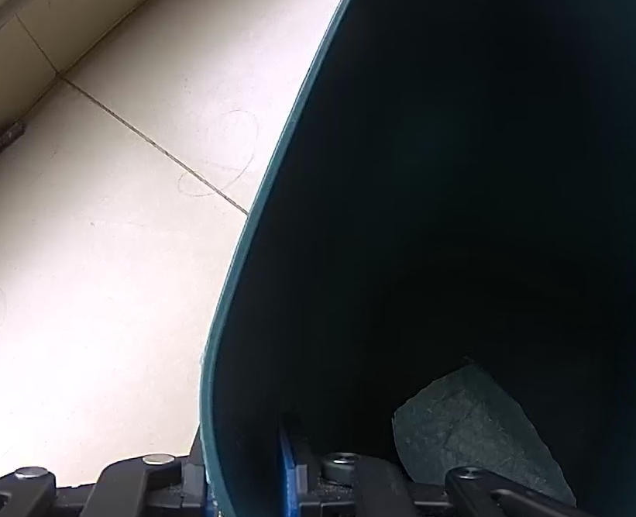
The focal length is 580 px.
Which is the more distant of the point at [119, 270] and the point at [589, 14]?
The point at [119, 270].

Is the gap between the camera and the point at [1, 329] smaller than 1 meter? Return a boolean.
True

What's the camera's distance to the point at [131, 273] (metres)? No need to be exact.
Approx. 0.45 meters.

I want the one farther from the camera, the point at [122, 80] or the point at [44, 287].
The point at [122, 80].

